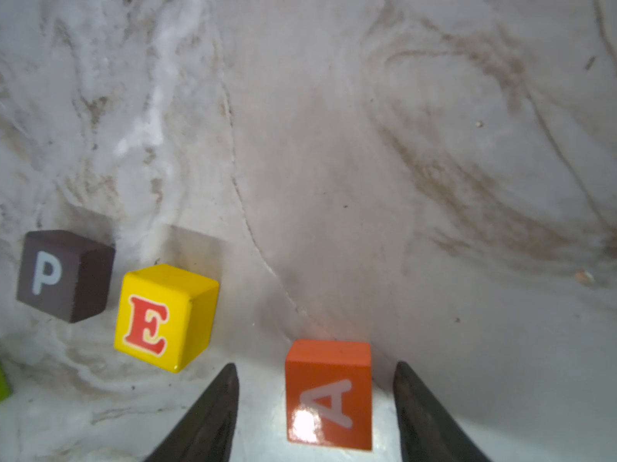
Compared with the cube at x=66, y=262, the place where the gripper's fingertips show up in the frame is lower.
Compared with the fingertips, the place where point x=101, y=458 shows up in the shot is lower.
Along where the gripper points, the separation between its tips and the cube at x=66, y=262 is 2.4 cm.
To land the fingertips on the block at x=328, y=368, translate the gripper 0.3 cm right, 1.0 cm up and 0.4 cm back.
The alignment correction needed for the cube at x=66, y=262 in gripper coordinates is 10.2 cm left and 3.0 cm up.
